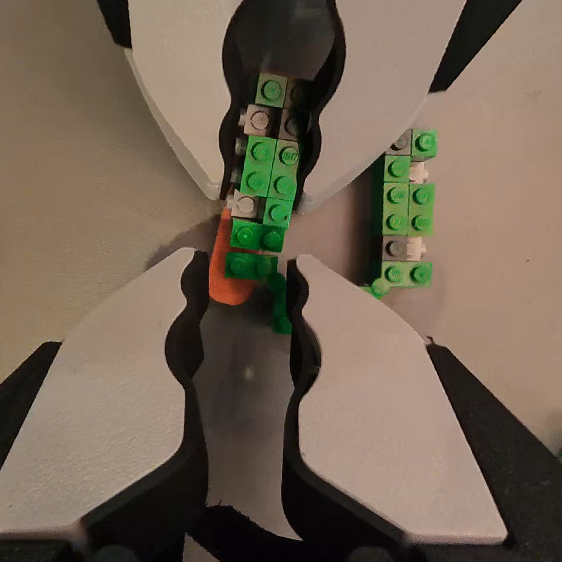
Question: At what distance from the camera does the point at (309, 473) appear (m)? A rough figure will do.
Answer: 0.07

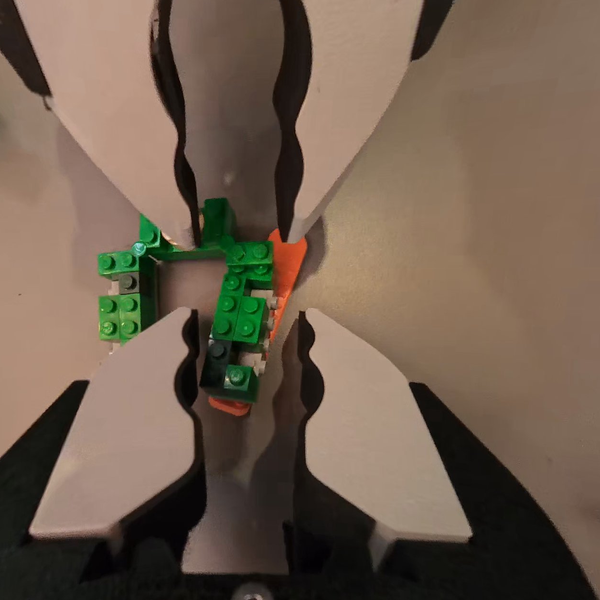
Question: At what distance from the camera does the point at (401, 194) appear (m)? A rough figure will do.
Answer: 0.17

